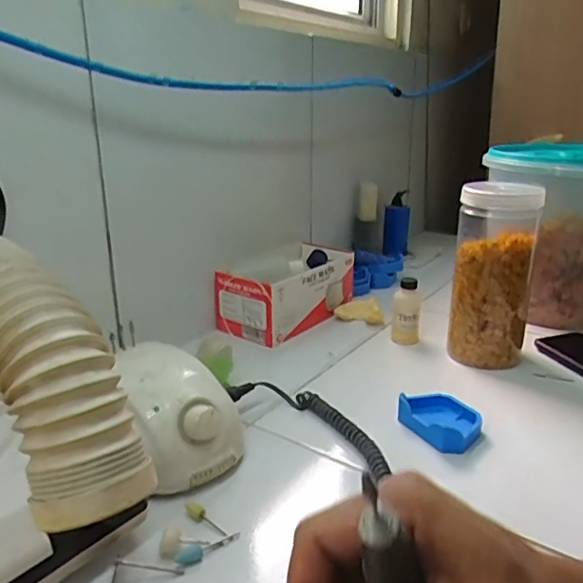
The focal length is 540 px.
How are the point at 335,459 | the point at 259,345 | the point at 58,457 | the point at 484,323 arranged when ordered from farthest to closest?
the point at 259,345 > the point at 484,323 > the point at 335,459 > the point at 58,457

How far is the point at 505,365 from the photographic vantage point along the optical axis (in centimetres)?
65.2

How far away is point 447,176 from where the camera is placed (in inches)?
48.33

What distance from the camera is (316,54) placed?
86.7cm

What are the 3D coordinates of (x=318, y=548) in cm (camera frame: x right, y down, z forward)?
(1.2, 11.0, 23.3)

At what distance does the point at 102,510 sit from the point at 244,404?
299 millimetres

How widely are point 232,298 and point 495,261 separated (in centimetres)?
33.5

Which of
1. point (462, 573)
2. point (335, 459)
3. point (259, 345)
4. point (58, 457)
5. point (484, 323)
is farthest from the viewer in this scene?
point (259, 345)

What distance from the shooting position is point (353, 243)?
42.12 inches

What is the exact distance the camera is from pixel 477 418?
1.710 feet

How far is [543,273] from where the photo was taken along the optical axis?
2.497 feet

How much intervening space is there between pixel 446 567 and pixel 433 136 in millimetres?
1070

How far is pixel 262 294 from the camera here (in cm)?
69.0

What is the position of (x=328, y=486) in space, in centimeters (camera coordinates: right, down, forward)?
(3.2, 16.8, 46.9)

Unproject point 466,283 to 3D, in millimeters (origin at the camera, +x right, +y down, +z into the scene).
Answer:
(204, -9, 633)

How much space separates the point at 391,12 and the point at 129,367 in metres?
0.983

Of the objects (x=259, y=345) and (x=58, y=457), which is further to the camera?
(x=259, y=345)

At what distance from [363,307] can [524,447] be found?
322 mm

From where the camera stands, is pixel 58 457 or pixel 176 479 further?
pixel 176 479

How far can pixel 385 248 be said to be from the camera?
3.866ft

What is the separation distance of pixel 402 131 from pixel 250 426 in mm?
726

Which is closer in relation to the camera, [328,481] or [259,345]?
[328,481]

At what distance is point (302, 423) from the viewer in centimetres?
54.6
